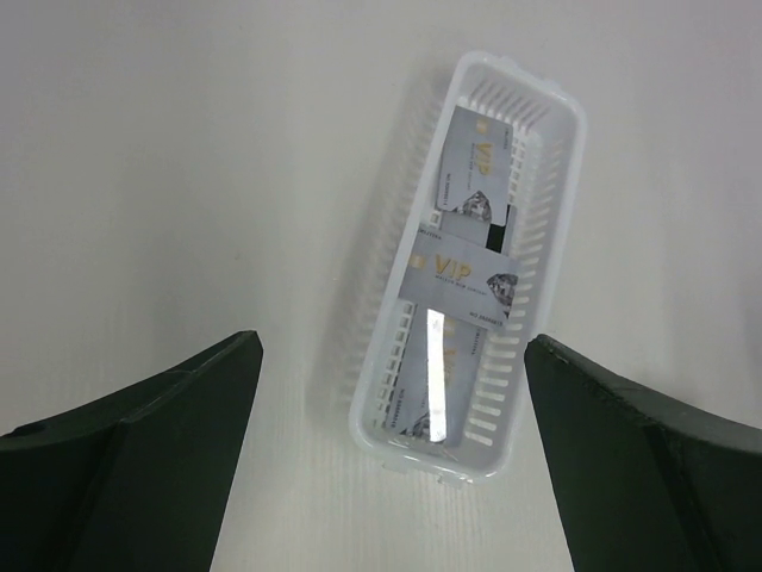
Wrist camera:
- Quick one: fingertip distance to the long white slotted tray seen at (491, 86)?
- 0.257 metres
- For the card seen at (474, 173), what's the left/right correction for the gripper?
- 0.061 metres to the right
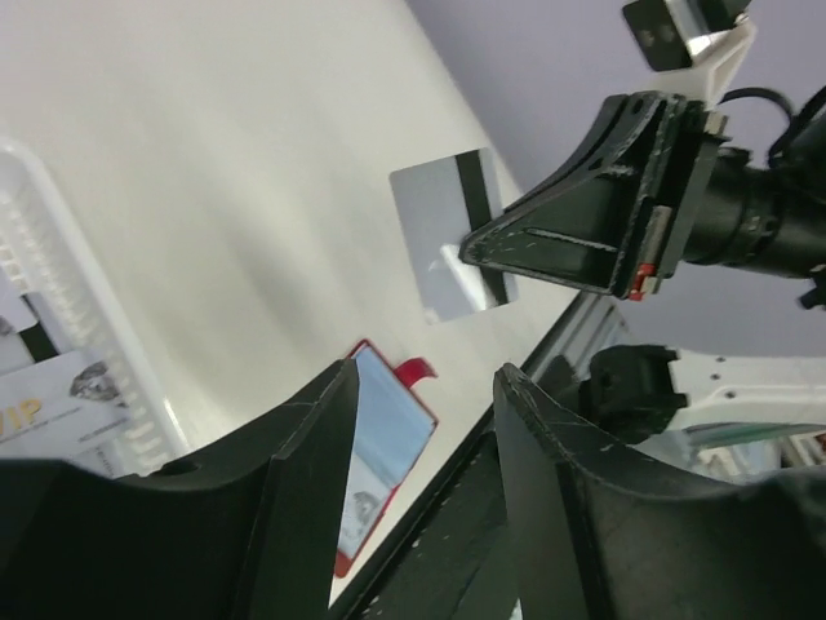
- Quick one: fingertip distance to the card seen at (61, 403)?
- 0.235 metres
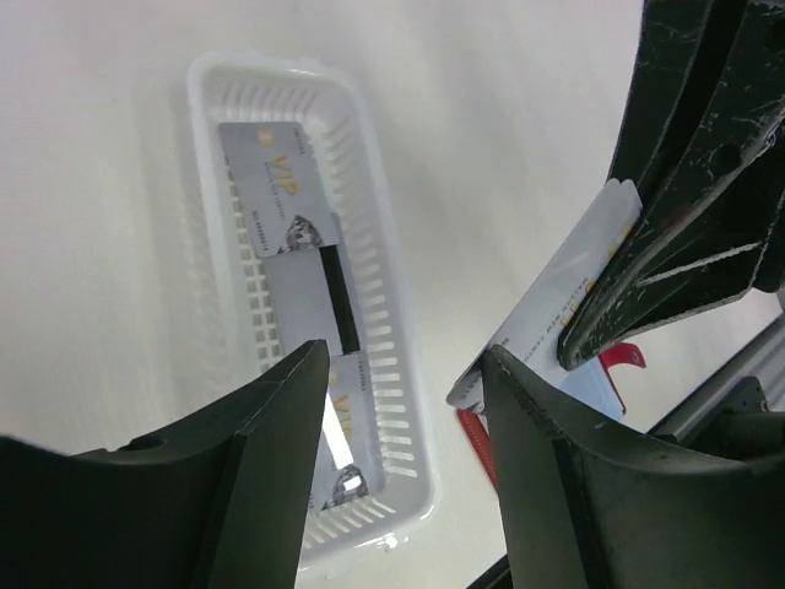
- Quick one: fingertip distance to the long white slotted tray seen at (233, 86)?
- 0.208 metres
